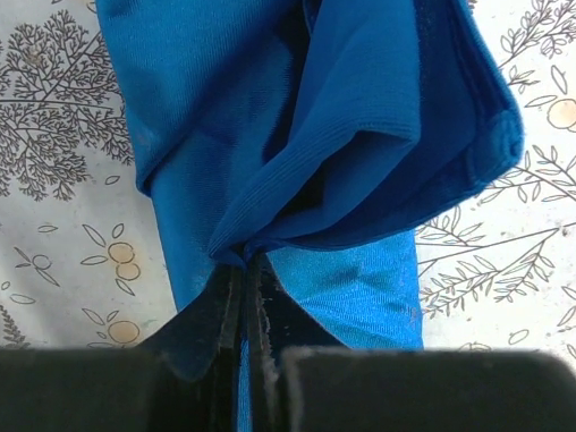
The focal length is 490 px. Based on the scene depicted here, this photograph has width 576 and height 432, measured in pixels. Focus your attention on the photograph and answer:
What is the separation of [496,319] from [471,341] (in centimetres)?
1.3

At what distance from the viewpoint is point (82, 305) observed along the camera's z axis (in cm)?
18.4

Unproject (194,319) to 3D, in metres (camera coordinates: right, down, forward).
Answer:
(-0.018, 0.019, 0.092)

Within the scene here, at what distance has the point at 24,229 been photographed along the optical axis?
0.553 feet

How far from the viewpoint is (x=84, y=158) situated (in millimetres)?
156

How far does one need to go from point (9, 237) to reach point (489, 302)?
0.175m

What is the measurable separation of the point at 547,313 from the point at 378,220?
3.41 inches

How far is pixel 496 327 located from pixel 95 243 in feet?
0.490

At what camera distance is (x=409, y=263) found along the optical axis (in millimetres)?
174

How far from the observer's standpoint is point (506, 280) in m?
0.178

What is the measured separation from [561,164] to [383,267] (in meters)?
0.064

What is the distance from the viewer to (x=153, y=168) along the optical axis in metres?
0.156

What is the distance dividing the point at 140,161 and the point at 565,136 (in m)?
0.132

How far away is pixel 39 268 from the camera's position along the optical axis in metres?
0.176

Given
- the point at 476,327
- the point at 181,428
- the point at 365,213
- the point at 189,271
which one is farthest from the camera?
the point at 476,327

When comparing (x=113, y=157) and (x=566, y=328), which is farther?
(x=566, y=328)

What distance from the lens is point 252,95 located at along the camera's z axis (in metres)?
0.150

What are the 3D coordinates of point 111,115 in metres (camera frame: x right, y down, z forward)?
(-0.056, -0.032, 0.150)

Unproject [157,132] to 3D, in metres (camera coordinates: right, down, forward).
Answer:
(-0.041, -0.026, 0.149)

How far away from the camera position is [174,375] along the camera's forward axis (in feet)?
0.123

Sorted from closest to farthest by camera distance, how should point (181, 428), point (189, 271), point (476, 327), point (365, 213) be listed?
point (181, 428), point (365, 213), point (189, 271), point (476, 327)

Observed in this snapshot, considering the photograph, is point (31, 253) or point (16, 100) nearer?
point (16, 100)

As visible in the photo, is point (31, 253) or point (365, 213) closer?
point (365, 213)
